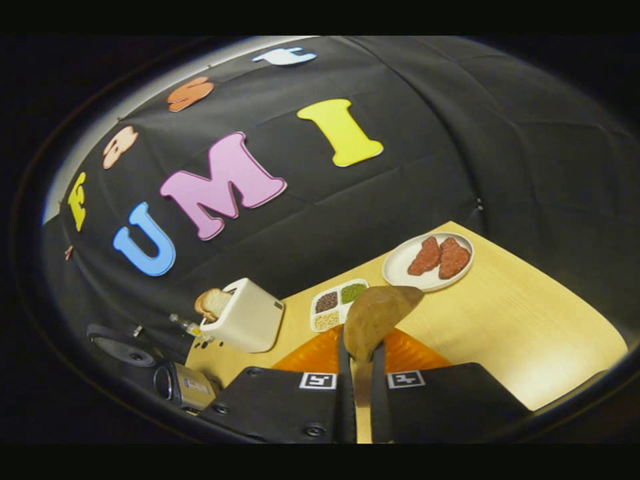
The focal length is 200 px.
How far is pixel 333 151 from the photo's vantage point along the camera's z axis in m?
0.467

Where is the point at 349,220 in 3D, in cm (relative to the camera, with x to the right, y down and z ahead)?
(8.1, -6.2, 55.6)

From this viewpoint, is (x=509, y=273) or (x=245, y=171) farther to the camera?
(x=245, y=171)

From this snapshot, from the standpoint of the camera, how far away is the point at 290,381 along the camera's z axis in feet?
0.205

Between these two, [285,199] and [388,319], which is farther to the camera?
[285,199]

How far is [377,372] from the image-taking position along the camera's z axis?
7.0 cm

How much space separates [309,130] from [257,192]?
226 mm

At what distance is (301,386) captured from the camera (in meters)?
0.059

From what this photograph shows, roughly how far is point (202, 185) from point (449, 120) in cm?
77.0

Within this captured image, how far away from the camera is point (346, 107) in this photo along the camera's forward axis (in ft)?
1.327

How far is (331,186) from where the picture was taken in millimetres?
510

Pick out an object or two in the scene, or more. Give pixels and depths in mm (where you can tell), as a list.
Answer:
- table [517,334]
- cooker [187,386]
- spoon [374,313]: 98 mm
- divided dish [337,305]: 402 mm
- toaster [244,323]: 386 mm
- plate [428,261]: 352 mm

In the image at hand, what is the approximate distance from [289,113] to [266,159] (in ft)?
0.509

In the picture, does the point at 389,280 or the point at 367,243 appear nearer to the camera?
the point at 389,280

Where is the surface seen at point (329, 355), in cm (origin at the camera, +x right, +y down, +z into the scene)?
(0.2, 7.0, 9.2)

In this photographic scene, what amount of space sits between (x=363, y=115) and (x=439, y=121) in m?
0.244

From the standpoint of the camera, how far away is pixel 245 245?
57.0 centimetres

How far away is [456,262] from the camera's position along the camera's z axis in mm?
300
